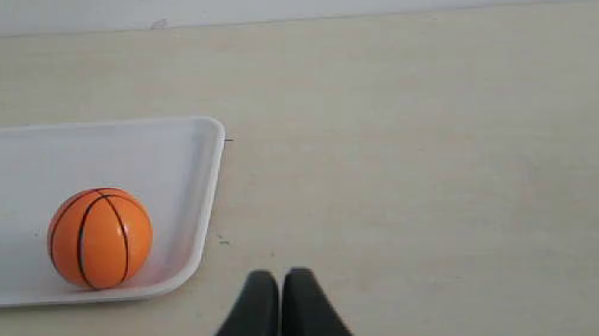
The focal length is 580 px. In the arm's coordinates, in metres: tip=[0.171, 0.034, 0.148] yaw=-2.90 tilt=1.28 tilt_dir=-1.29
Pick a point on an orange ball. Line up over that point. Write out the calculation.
Orange ball: pixel (100, 228)
Spot straight below the gripper: below the image
Offset right in the image ≈ -0.117 m
Offset up in the image ≈ 0.161 m
Image right, in the arm's axes = (cos(yaw), sin(yaw)) = (cos(-2.90), sin(-2.90)) = (-0.971, -0.239)
Image up, in the arm's axes = (-sin(yaw), cos(yaw)) = (0.239, -0.971)
Move = offset right · image right + offset up · image up = -0.117 · (-0.971, -0.239) + 0.161 · (0.239, -0.971) = (0.152, -0.128) m
Target = tip + move = (0.171, 0.034) + (0.152, -0.128) = (0.323, -0.094) m
Length of the move = √(0.152² + (-0.128)²) = 0.199 m
Lined up to begin with (within 0.02 m)? 0.199 ≥ 0.02, so no
